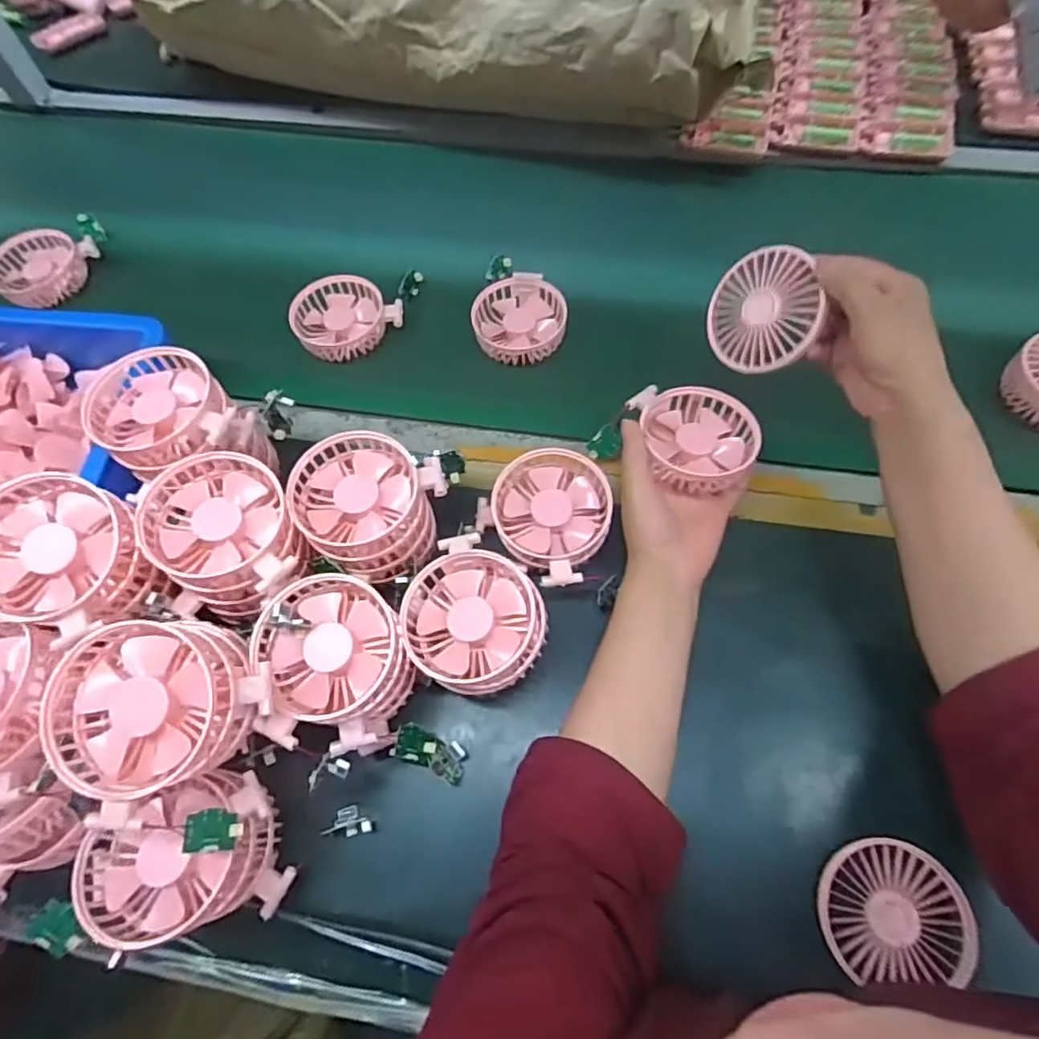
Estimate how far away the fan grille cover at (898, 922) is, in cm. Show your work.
Edges: (817, 915), (974, 915)
True size ≈ 9.9 cm
Size in the image = 974 - 817 = 157 px
Focal length ≈ 620 px
Distance = focal length · true size / size in the image = 620 · 9.9 / 157 = 39.1 cm
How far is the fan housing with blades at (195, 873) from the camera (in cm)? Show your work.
Edges: (69, 890), (279, 829)
True size ≈ 13.8 cm
Size in the image = √((279 - 69)² + (890 - 829)²) = 219 px
Distance = focal length · true size / size in the image = 620 · 13.8 / 219 = 39.1 cm
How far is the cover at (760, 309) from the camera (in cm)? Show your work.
Edges: (767, 246), (767, 373)
True size ≈ 9.4 cm
Size in the image = 373 - 246 = 127 px
Distance = focal length · true size / size in the image = 620 · 9.4 / 127 = 45.9 cm
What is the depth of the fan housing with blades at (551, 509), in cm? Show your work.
Edges: (549, 448), (549, 587)
True size ≈ 10.9 cm
Size in the image = 587 - 448 = 139 px
Distance = focal length · true size / size in the image = 620 · 10.9 / 139 = 48.6 cm
